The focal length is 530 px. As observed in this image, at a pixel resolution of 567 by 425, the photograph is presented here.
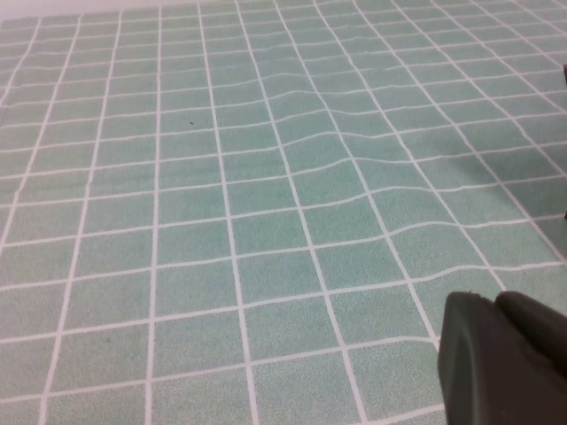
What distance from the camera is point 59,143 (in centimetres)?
41.2

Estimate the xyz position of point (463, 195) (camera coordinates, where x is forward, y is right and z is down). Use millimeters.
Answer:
(344, 117, -16)

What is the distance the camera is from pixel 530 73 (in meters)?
0.476

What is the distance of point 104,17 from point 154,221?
16.41 inches

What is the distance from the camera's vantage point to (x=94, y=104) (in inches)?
18.25

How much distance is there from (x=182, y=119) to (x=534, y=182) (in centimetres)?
26.5

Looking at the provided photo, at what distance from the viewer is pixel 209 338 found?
259mm

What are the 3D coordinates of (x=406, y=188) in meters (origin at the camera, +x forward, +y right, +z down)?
(0.351, 0.082, -0.021)

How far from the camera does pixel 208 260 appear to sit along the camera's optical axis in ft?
0.991

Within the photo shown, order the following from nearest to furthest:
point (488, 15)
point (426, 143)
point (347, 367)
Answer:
point (347, 367)
point (426, 143)
point (488, 15)

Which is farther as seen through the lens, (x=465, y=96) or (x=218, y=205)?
(x=465, y=96)

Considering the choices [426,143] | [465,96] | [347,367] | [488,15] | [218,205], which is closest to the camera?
[347,367]

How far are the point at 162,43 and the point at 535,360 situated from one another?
54.9cm

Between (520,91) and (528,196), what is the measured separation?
0.493ft

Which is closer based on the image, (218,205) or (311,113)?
(218,205)

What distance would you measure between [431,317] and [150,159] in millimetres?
228

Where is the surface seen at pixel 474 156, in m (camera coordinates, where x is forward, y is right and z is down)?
(0.380, 0.137, -0.045)

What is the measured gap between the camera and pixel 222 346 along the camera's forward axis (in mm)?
256

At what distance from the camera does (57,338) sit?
263mm

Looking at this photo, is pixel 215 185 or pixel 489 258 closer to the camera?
pixel 489 258

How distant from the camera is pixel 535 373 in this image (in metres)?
0.080

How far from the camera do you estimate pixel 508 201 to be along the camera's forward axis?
0.338 metres

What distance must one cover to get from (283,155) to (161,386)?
19.7cm
